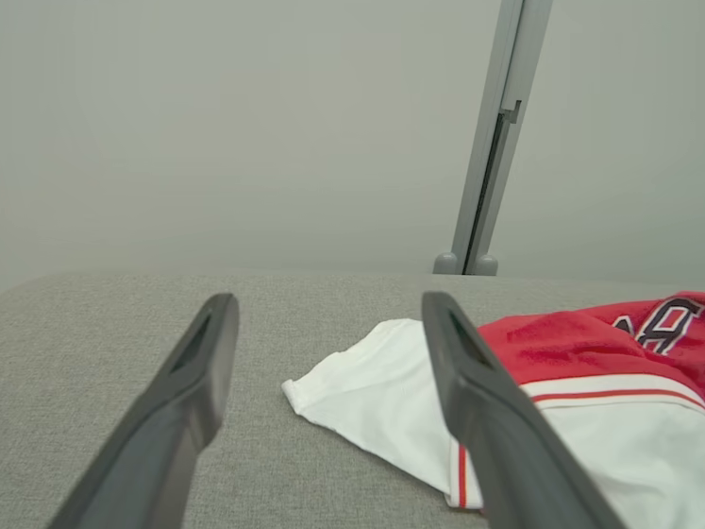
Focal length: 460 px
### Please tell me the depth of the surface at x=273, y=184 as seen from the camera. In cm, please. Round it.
Seen from the camera, the surface at x=273, y=184 lies at a depth of 77 centimetres.

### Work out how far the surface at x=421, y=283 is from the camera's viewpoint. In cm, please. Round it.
Seen from the camera, the surface at x=421, y=283 lies at a depth of 49 centimetres.

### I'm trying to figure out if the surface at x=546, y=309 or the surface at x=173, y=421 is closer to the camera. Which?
From the camera's viewpoint, the closer of the surface at x=546, y=309 and the surface at x=173, y=421 is the surface at x=173, y=421.

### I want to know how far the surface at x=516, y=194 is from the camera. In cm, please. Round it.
The distance from the camera to the surface at x=516, y=194 comes out to 80 centimetres.

